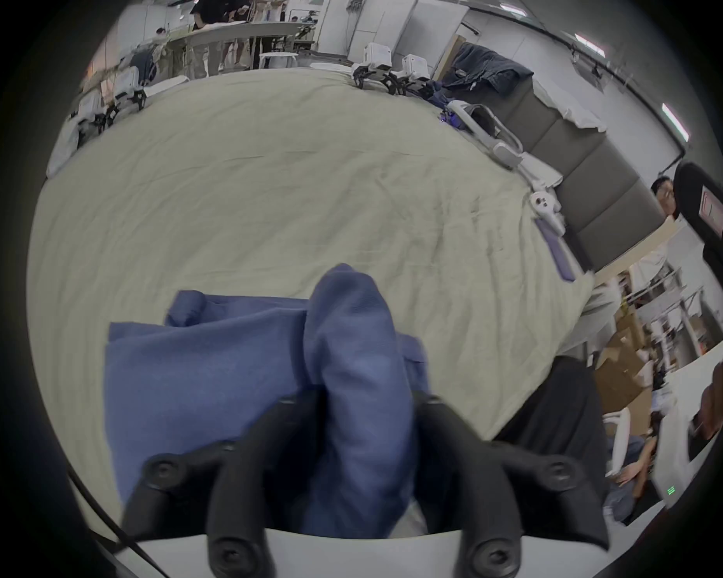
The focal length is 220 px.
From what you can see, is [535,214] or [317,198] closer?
[317,198]

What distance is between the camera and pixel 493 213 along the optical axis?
0.330 meters

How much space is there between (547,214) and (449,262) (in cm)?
44.0

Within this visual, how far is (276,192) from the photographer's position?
0.700 feet

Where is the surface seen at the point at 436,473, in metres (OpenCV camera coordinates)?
(0.028, 0.069, 0.060)

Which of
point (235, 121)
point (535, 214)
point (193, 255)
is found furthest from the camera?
point (535, 214)

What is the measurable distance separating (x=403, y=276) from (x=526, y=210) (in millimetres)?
435

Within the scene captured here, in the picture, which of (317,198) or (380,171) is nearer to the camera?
(317,198)

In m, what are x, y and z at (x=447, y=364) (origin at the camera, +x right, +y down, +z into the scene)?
(0.077, 0.068, 0.181)

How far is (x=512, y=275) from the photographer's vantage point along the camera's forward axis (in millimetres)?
268

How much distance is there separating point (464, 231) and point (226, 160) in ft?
1.084

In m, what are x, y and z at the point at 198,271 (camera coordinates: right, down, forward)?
(-0.137, -0.015, 0.152)

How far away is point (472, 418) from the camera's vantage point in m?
0.162

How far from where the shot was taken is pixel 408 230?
0.786 ft

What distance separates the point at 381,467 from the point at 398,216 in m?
0.238

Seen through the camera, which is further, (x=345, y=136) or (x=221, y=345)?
(x=345, y=136)

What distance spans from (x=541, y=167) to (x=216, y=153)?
0.882 m

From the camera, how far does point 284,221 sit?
19.8cm

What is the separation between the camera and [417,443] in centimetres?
8.1

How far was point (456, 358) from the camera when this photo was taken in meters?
0.185

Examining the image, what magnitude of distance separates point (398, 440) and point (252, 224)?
0.671ft

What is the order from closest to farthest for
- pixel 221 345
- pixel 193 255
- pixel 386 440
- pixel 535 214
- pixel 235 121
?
pixel 386 440 < pixel 221 345 < pixel 193 255 < pixel 235 121 < pixel 535 214

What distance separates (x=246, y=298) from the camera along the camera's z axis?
15.3 centimetres
